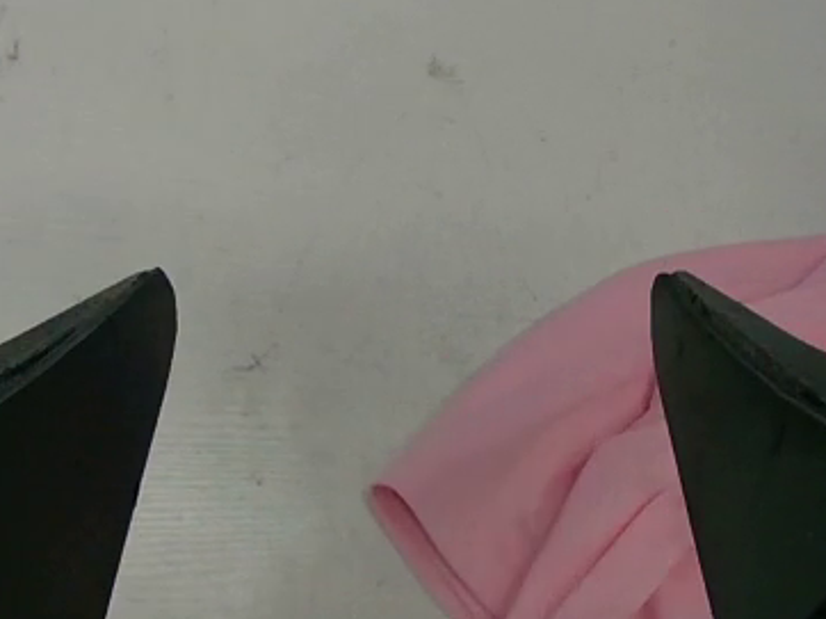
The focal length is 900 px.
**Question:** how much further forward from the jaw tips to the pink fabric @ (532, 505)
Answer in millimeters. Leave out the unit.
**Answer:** 43

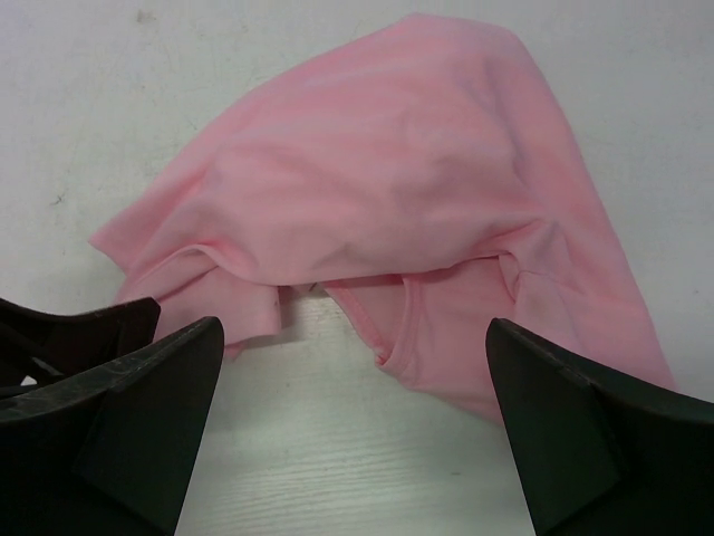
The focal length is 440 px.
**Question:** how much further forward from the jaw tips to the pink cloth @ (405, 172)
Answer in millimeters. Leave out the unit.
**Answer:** 122

